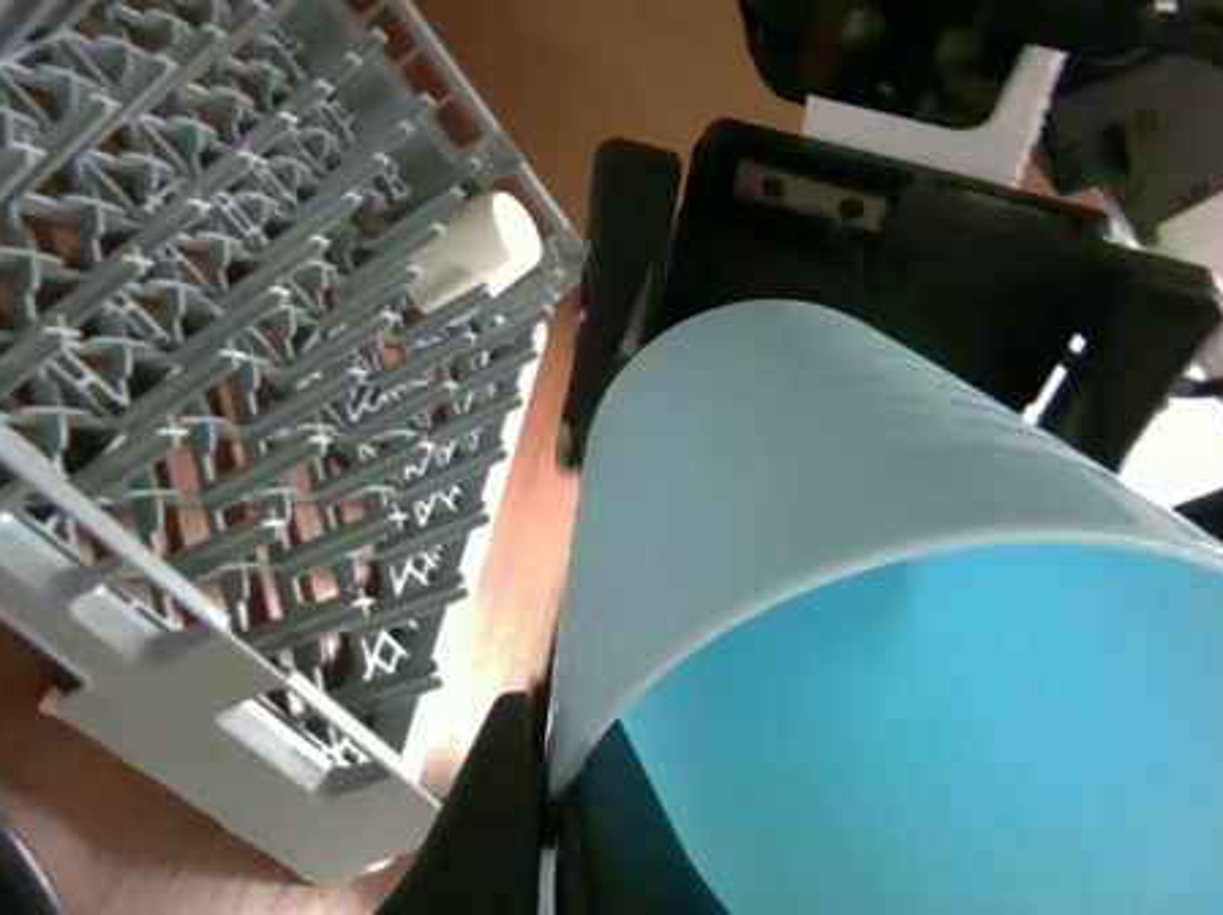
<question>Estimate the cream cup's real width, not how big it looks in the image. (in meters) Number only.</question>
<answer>0.057</answer>
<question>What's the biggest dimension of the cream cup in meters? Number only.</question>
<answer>0.100</answer>
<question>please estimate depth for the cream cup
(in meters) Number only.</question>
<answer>0.600</answer>
